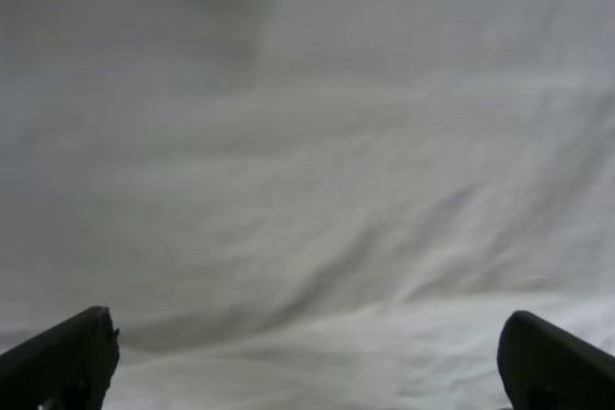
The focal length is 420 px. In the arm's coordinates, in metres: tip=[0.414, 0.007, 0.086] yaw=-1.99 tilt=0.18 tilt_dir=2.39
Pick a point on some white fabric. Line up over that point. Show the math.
White fabric: at (318, 153)
Going straight down, the gripper lands at: (322, 131)
Gap right in the image ≈ -0.001 m
Gap up in the image ≈ -0.010 m
Image right, in the arm's axes = (cos(yaw), sin(yaw)) = (cos(-1.99), sin(-1.99)) = (-0.407, -0.913)
Image up, in the arm's axes = (-sin(yaw), cos(yaw)) = (0.913, -0.407)
Move = gap right × image right + gap up × image up = -0.001 × (-0.407, -0.913) + (-0.010) × (0.913, -0.407) = (-0.009, 0.005) m
Goal = tip + move = (0.414, 0.007) + (-0.009, 0.005) = (0.405, 0.012) m
Length of the move = √((-0.009)² + 0.005²) = 0.010 m
Already lined up (within 0.02 m)? 0.010 < 0.02, so yes
